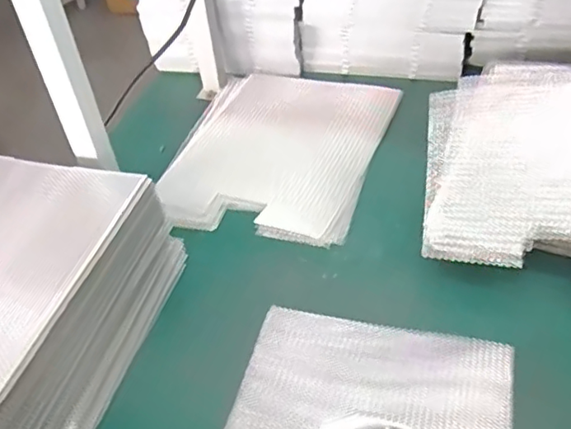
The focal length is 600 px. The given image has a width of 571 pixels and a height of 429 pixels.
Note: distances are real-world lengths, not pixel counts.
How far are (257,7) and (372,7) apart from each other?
0.171 meters

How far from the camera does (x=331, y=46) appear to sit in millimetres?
950

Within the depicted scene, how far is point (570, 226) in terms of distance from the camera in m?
0.567

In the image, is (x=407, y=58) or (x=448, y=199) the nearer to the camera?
(x=448, y=199)

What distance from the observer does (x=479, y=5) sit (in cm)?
84.4

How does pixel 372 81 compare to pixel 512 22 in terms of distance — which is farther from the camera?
pixel 372 81

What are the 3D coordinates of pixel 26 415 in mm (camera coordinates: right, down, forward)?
(-208, 161, 480)

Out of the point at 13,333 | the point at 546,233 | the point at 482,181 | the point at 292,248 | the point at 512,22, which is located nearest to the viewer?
the point at 13,333

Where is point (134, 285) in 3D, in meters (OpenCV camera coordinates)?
(-0.156, 0.073, 0.619)

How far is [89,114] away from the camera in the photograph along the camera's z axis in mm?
668

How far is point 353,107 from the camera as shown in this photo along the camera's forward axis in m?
0.899

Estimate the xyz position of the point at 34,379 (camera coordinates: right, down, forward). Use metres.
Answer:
(-0.202, 0.133, 0.481)

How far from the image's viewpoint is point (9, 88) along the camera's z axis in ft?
6.991

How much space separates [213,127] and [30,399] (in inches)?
19.75

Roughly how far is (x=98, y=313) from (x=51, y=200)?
141 mm

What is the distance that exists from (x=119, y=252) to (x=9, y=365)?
14.7cm

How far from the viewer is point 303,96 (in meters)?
0.933

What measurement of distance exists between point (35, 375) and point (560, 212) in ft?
1.626

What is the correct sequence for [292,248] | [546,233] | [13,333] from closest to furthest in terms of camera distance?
[13,333] → [546,233] → [292,248]

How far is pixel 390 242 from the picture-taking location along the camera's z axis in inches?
27.82

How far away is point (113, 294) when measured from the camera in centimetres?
58.2

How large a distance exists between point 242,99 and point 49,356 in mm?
549

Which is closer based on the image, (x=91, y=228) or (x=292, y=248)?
(x=91, y=228)
